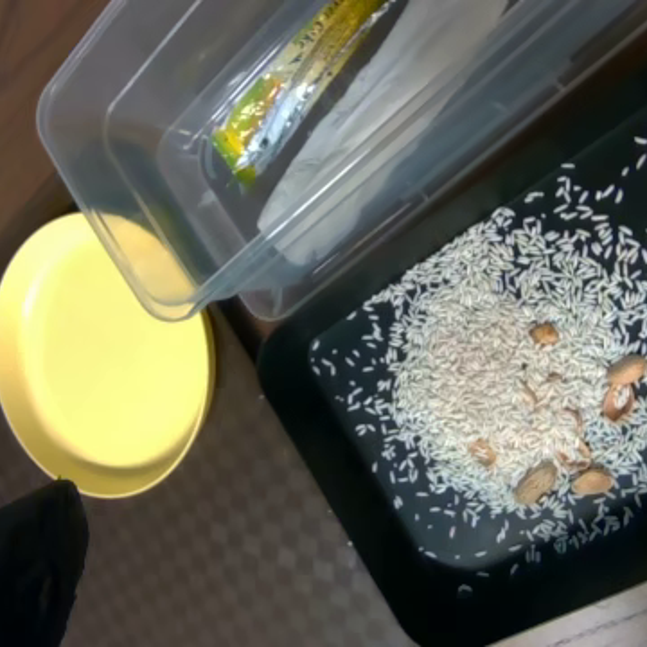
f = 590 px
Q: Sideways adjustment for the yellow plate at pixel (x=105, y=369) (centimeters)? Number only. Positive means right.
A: -17.9
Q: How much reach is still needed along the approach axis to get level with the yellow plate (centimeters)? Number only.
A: 27.3
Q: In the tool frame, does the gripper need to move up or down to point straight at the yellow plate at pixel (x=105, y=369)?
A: down
